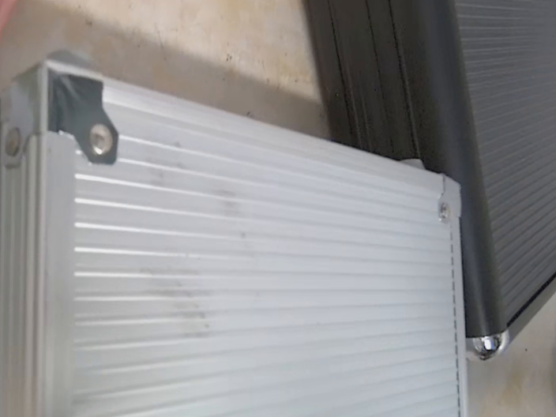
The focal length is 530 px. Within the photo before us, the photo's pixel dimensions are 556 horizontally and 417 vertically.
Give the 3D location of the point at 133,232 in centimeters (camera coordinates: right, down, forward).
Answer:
(-3.3, 0.5, 11.8)

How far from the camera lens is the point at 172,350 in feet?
0.410

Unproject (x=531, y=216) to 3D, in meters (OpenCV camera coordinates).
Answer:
(0.123, 0.005, 0.329)

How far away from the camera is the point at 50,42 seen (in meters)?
0.168

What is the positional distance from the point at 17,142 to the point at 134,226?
1.26 inches

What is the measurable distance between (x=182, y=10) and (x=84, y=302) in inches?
6.02

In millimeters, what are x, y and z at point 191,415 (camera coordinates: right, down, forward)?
(-22, 47, 128)

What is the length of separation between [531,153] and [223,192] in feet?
0.794

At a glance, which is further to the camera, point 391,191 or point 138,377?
point 391,191

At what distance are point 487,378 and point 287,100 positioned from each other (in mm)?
283

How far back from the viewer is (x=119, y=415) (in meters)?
0.111

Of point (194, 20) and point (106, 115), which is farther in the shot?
point (194, 20)

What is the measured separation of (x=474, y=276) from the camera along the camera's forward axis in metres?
0.275

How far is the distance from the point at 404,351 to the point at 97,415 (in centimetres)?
13.3

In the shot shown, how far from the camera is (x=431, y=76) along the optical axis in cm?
26.7

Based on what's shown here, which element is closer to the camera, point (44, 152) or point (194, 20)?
point (44, 152)

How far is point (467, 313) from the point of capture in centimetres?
27.5

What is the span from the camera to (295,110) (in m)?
0.285

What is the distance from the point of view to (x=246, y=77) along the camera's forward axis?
256 millimetres

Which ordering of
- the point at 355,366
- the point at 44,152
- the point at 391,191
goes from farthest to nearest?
the point at 391,191, the point at 355,366, the point at 44,152

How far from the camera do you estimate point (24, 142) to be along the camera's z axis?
0.105 metres

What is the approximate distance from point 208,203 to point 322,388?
6.9cm

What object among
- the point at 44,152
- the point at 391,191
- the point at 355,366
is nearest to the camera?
the point at 44,152
